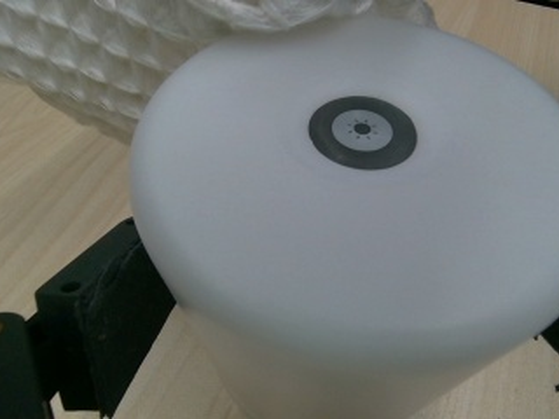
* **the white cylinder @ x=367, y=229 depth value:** 2in
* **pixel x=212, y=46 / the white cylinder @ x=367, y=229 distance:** 2in
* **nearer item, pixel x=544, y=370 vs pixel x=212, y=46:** pixel x=212, y=46
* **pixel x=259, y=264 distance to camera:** 2in
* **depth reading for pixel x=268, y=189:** 2in
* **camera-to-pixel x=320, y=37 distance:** 3in
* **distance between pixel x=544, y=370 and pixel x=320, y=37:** 7in
